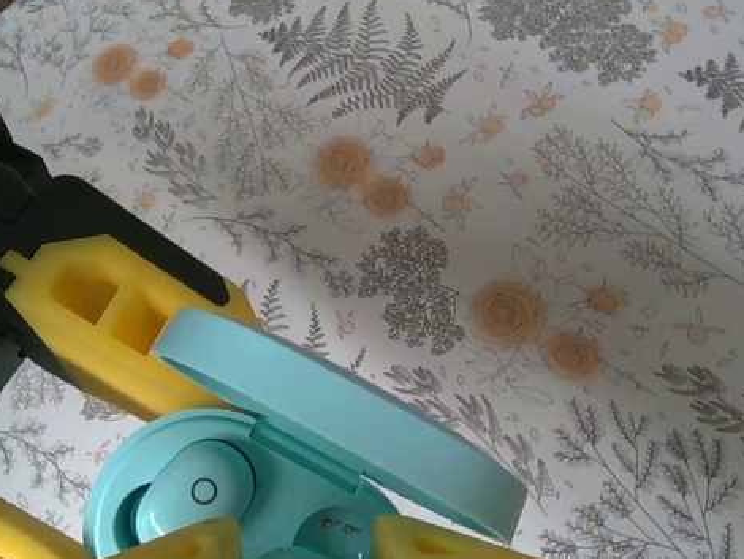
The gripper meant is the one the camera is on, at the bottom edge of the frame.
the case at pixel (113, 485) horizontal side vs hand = left
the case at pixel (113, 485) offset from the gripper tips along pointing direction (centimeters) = 1.1
